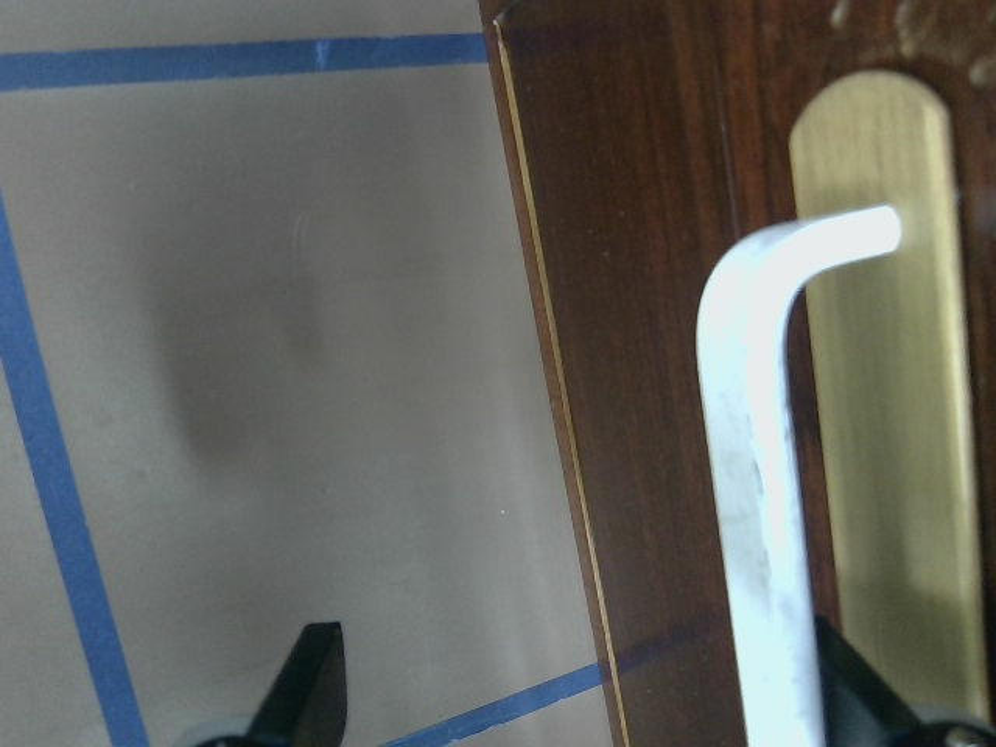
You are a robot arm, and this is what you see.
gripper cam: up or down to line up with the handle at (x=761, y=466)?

up

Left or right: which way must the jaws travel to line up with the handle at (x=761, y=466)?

right

